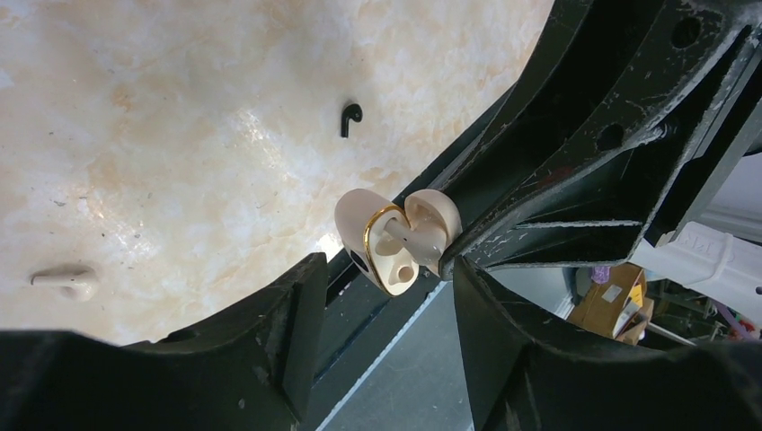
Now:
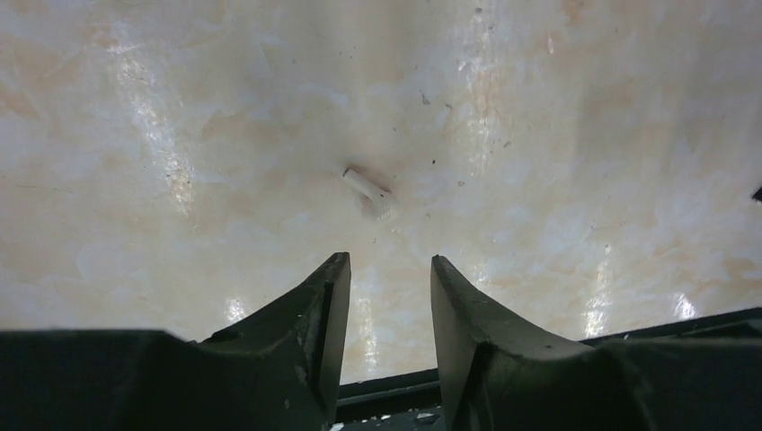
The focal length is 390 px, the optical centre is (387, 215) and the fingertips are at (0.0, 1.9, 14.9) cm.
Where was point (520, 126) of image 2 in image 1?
[149, 180]
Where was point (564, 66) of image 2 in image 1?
[147, 133]
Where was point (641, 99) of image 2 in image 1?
[219, 124]
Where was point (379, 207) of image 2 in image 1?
[80, 288]
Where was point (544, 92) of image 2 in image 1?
[147, 153]
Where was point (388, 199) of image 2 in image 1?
[82, 279]
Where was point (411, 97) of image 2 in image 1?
[46, 207]
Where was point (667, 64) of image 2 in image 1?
[217, 98]
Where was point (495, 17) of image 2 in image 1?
[68, 131]
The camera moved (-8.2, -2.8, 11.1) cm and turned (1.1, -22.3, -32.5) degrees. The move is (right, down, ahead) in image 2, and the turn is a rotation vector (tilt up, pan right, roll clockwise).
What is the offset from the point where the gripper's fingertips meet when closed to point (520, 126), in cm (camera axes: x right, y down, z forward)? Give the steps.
Same point in image 1: (149, 180)
Lens distortion: small
Corrected for the turn = (149, 180) rotated by (-1.1, 22.3, 32.5) degrees = (363, 123)
Disparity in x = 363 - 520 = -157 px
Pixels from centre = 363 - 387 = -24 px
Depth = (focal length * move right - pixels from centre * move ahead) / disparity = (390 * (-8.2) - (-24) * 11.1) / (-157) = (-3198 - (-266.4)) / (-157) = -2931.6 / (-157) = 18.7 cm
Right of the camera = (x - centre x) * depth / focal length = (520 - 387) * 18.7 / 390 = 6.4 cm
Down from the camera = (y - centre y) * depth / focal length = (126 - 215) * 18.7 / 390 = -4.3 cm
From the fingertips = (right, down, depth) - fingertips = (6.4, -4.3, 18.7) - (0.0, 1.9, 14.9) = (6.4, -6.2, 3.8) cm
Between the fingers? no
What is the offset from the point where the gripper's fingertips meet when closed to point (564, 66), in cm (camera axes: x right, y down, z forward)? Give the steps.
Same point in image 1: (147, 133)
Lens distortion: small
Corrected for the turn = (147, 133) rotated by (-1.1, 22.3, 32.5) degrees = (383, 86)
Disparity in x = 383 - 564 = -181 px
Pixels from centre = 383 - 387 = -4 px
Depth = (focal length * move right - pixels from centre * move ahead) / disparity = (390 * (-8.2) - (-4) * 11.1) / (-181) = (-3198 - (-44.4)) / (-181) = -3153.6 / (-181) = 17.4 cm
Right of the camera ≈ 8.1 cm
Down from the camera ≈ -6.8 cm
From the fingertips = (right, down, depth) - fingertips = (8.1, -6.8, 17.4) - (0.0, 1.9, 14.9) = (8.1, -8.7, 2.5) cm
Between the fingers? no
